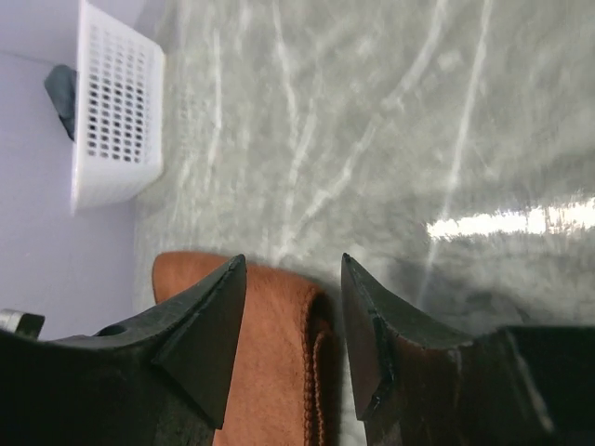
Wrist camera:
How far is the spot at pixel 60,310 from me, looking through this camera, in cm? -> about 67.7 cm
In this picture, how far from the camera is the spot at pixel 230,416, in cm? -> about 26.6 cm
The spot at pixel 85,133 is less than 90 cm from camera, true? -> yes
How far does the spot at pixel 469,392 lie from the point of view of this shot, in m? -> about 0.041 m
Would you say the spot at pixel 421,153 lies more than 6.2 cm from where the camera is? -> yes
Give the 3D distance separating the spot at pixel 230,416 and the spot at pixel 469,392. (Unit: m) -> about 0.268 m
